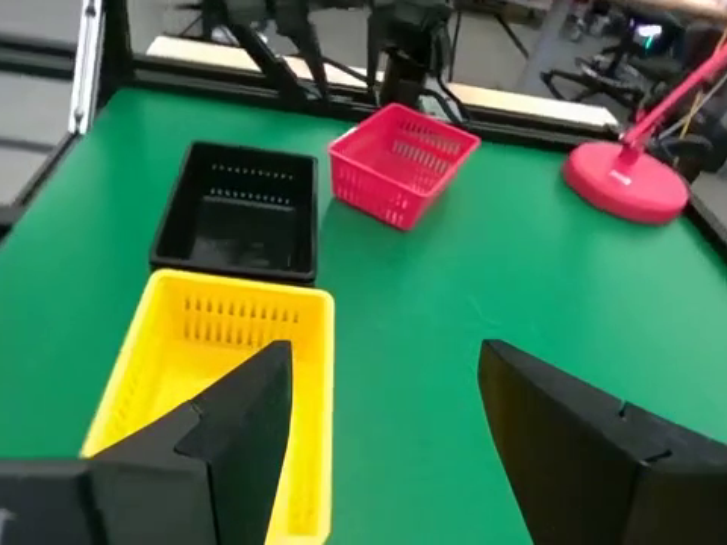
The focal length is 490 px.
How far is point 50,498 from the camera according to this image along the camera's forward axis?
0.033 meters

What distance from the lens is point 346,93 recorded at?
66.0 cm

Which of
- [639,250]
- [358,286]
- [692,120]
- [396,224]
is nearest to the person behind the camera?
[358,286]

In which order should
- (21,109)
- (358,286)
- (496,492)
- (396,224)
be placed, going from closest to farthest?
(496,492) → (358,286) → (396,224) → (21,109)

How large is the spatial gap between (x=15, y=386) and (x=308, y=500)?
207mm

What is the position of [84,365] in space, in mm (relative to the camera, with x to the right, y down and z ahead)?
(-190, 63, 319)

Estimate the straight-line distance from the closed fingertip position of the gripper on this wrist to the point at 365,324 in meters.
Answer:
0.288

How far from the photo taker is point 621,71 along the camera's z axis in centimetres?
332.7

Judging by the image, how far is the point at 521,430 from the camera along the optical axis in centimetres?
8.6

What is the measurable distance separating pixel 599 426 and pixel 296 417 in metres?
0.266

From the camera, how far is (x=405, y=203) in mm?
471

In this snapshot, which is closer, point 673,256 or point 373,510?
point 373,510

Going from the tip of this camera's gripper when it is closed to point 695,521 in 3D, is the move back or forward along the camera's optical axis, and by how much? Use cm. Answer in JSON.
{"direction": "back", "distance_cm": 5.8}

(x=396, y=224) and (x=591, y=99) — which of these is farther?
(x=591, y=99)

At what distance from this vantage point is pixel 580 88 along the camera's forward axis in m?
3.239

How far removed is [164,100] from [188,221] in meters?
0.273

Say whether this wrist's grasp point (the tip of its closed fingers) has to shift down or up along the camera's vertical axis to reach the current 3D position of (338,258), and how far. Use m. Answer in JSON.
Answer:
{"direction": "up", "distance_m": 0.032}

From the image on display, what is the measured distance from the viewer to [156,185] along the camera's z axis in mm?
470

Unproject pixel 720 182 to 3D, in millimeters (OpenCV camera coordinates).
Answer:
(1863, -472, 2631)

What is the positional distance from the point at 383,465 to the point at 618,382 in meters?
0.217

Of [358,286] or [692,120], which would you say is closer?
[358,286]

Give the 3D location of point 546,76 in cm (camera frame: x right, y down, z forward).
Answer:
(112.7, -121.6, 307.2)

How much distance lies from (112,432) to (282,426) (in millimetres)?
189

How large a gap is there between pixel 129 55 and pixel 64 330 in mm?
402

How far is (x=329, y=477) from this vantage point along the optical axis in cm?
22.9

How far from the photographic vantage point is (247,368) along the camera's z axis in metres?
0.086

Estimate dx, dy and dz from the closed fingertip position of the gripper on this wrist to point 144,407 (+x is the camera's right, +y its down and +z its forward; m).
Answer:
(-0.134, 0.061, 0.171)
